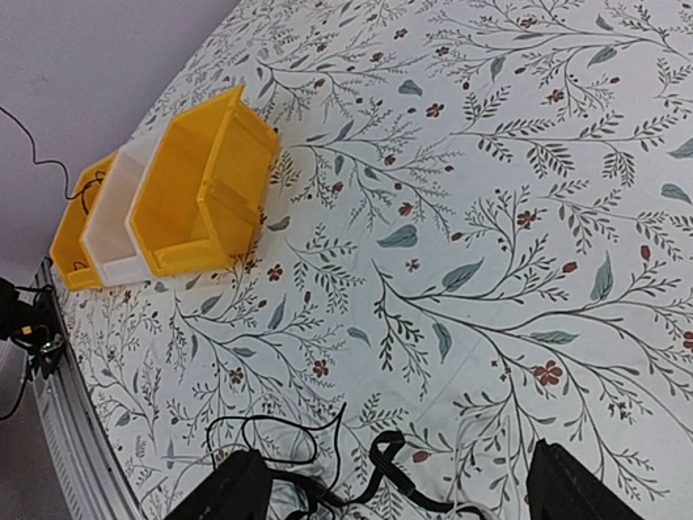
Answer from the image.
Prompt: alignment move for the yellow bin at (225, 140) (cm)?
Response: Left 15.1 centimeters and up 0.8 centimeters.

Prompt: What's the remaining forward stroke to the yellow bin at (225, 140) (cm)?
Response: 33.0 centimeters.

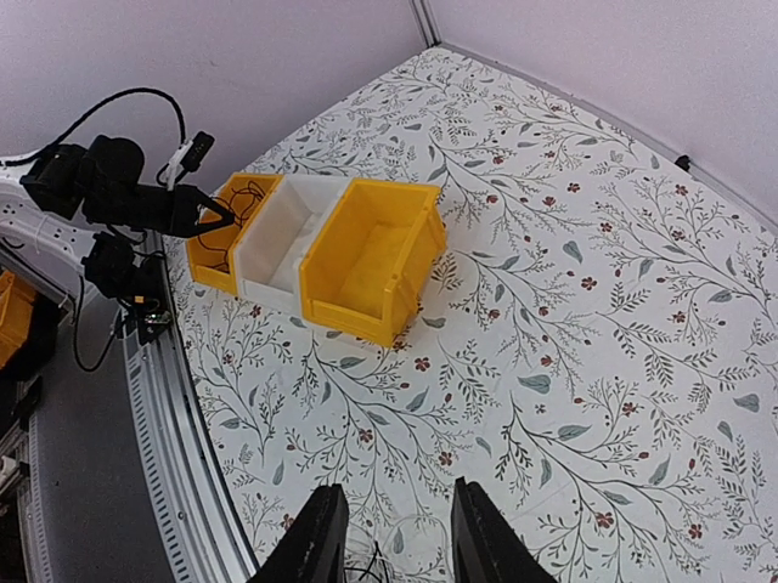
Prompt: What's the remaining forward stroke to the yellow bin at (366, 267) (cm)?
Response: 42.1 centimeters.

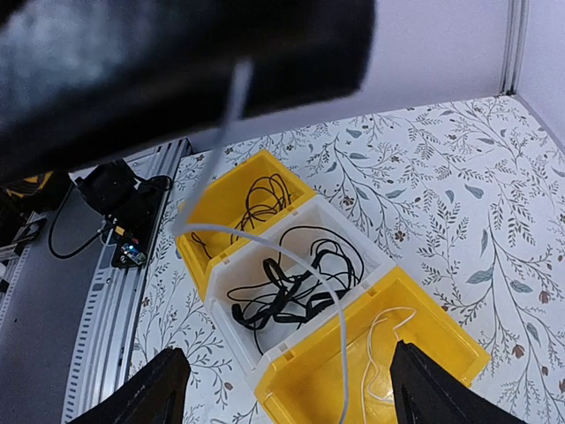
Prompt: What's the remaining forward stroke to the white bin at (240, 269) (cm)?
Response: 19.3 centimeters.

